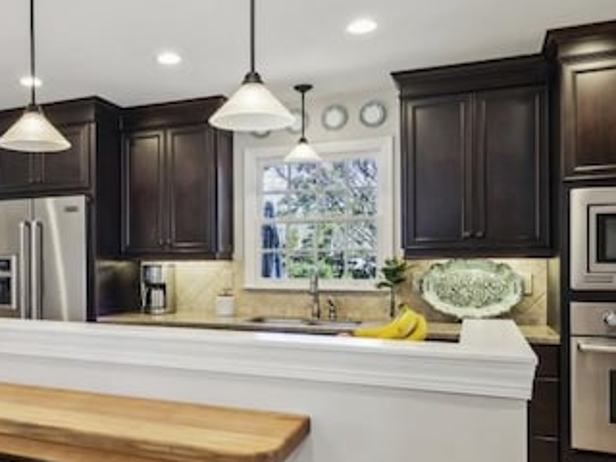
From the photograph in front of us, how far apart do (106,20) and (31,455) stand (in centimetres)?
209

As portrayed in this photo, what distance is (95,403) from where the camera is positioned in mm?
1660

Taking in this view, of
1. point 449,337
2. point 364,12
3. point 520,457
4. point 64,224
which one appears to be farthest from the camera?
point 64,224

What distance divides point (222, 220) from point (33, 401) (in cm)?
280

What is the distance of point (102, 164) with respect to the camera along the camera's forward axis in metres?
4.25

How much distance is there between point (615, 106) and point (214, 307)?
9.25 feet

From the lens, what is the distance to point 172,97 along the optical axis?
4228mm

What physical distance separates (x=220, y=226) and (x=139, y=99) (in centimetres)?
109

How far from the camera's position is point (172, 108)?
4355 mm

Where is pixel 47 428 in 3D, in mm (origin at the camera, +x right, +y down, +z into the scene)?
(-670, 510, 1442)

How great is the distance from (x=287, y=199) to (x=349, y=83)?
0.95m

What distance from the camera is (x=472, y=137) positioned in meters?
3.85

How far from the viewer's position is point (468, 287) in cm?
405

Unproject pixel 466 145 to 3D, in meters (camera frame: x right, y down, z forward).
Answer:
(0.91, -0.50, 3.85)

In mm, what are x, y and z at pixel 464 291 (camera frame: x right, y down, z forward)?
(952, 388, 4047)

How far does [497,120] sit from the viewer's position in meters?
3.82

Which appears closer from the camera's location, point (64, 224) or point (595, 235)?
point (595, 235)

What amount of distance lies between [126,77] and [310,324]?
6.58 feet

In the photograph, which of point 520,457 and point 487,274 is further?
point 487,274

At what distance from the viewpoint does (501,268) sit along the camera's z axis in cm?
407

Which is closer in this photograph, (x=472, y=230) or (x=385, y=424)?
(x=385, y=424)

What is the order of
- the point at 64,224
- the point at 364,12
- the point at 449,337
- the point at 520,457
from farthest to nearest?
the point at 64,224
the point at 449,337
the point at 364,12
the point at 520,457

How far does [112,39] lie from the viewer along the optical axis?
305 centimetres
